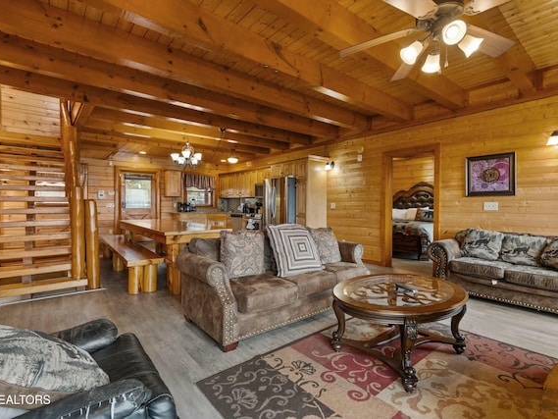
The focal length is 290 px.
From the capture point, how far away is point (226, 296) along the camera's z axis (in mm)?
2370

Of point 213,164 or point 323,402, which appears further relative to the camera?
point 213,164

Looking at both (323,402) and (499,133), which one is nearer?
(323,402)

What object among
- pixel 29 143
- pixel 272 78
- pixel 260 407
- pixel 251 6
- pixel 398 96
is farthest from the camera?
pixel 29 143

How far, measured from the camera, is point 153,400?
40.1 inches

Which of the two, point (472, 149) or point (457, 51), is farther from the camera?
point (472, 149)

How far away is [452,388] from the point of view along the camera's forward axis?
6.30 ft

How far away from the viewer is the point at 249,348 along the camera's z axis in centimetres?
244

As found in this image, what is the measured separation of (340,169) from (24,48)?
17.3 ft

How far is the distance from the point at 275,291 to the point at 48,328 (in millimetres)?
2295

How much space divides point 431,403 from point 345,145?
517 centimetres

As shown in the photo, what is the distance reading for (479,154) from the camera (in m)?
4.37

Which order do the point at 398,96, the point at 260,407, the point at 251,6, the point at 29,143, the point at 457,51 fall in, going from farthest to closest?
1. the point at 29,143
2. the point at 398,96
3. the point at 457,51
4. the point at 251,6
5. the point at 260,407

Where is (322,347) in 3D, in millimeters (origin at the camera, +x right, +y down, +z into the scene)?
(364, 1172, 2452)

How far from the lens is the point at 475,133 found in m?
4.41

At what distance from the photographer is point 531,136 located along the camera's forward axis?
391 cm

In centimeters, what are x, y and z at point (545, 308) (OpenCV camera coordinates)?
(287, 107, 315)

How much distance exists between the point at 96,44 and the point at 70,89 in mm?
1686

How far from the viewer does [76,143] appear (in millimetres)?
4894

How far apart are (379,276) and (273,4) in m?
2.44

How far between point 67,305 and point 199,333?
194cm

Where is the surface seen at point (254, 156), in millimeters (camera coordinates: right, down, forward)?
(-751, -1607, 8749)

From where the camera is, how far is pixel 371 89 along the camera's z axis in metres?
4.23
